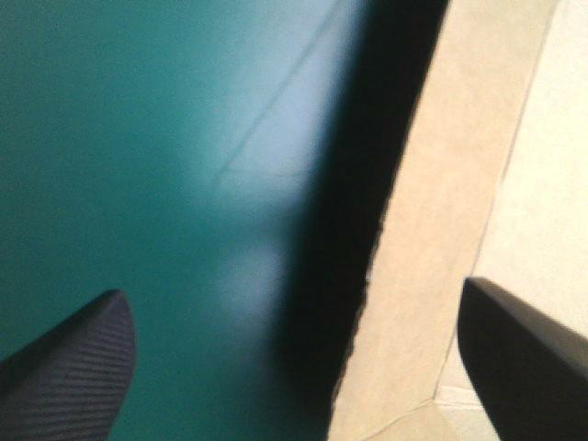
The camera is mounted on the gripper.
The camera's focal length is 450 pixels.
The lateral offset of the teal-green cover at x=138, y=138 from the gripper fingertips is 2.5in to the left.
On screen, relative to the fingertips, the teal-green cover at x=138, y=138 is higher.
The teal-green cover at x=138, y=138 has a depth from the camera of 7.4in.
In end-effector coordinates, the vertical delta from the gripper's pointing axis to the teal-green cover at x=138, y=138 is 1.1in up.
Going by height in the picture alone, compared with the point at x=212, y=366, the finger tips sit higher.
